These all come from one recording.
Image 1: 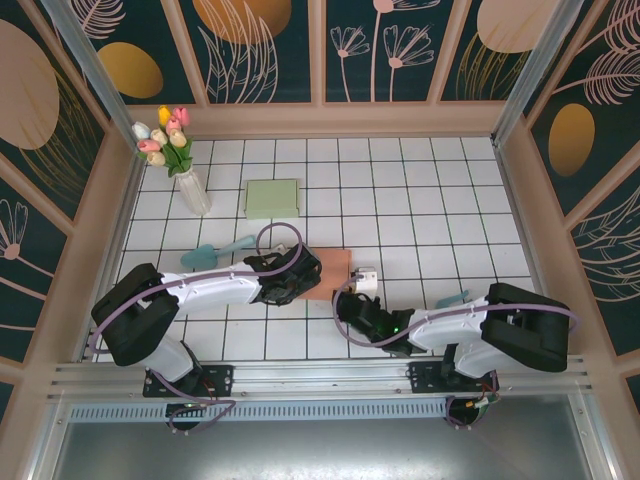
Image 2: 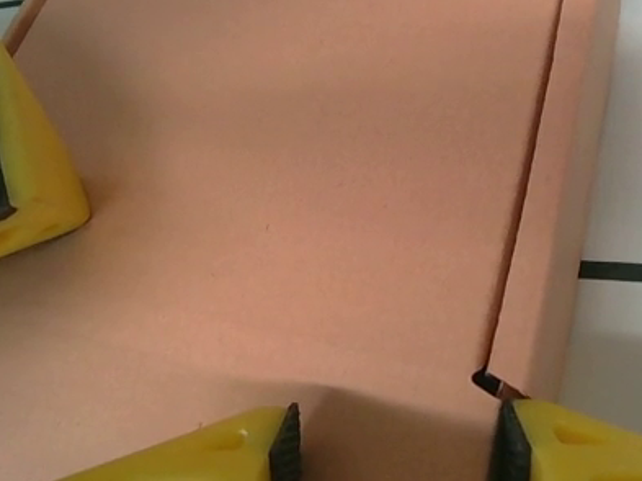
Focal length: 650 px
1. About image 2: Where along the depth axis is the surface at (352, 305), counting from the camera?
~4.0 in
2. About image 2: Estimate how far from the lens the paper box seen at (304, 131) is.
~4.8 in
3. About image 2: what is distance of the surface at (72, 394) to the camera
~4.7 in
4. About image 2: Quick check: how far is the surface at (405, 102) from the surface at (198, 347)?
~2.2 in
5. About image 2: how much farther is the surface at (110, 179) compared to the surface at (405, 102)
~1.0 in
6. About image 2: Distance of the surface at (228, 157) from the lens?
~5.0 in
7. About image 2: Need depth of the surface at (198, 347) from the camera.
~4.4 in
